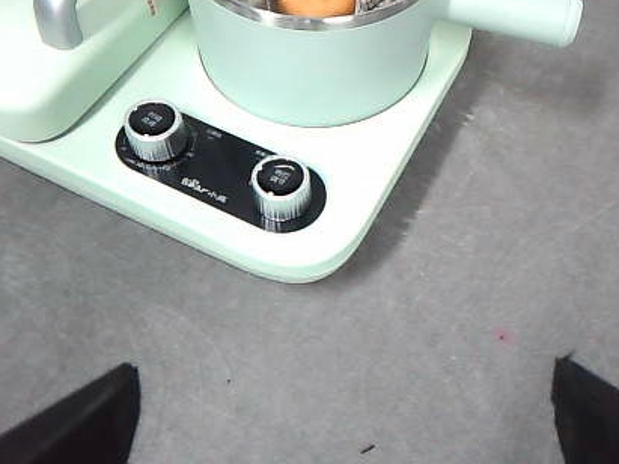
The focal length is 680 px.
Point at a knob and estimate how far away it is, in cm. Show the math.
Pixel: (279, 178)
Edge pixels: (280, 157), (280, 220)
Size in pixels = 220 - 157 = 63 px
Actual size ≈ 3.7 cm
Depth = focal length · actual size / size in pixels = 680 · 3.7 / 63 = 39.9 cm
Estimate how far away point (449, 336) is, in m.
0.413
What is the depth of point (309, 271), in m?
0.381
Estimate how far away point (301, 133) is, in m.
0.422
